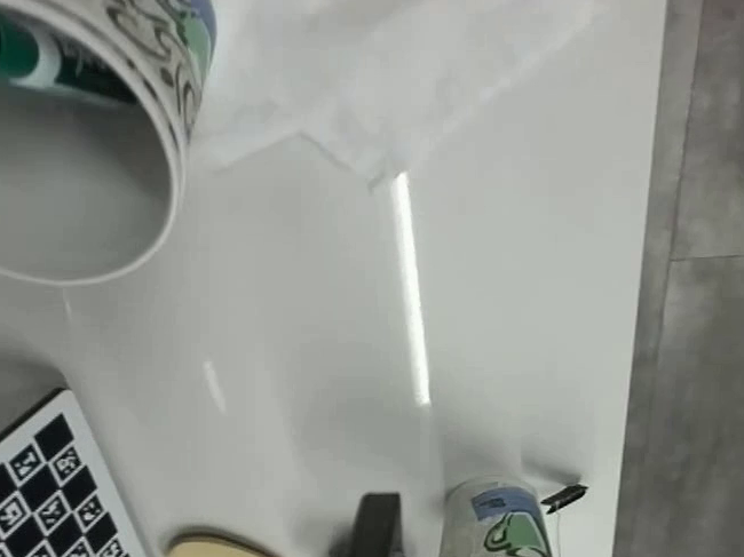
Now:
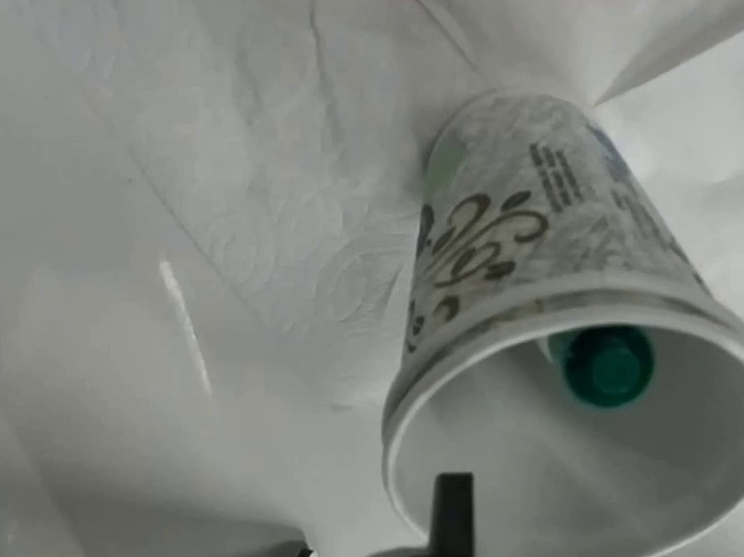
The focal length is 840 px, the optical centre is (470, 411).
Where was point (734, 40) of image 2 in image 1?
out of view
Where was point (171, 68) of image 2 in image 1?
out of view
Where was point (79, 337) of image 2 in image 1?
out of view
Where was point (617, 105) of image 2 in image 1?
out of view
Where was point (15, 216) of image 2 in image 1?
out of view
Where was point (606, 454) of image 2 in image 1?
[136, 206]
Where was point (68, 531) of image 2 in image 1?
out of view
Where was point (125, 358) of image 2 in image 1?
out of view
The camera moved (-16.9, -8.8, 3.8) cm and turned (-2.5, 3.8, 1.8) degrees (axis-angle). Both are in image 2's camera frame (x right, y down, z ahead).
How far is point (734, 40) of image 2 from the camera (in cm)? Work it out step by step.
Same point in image 1: out of view, so can't triangulate
Depth by eye ≈ 23.9 cm
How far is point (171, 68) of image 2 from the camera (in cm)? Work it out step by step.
Same point in image 1: out of view, so can't triangulate
Depth by eye ≈ 23.3 cm
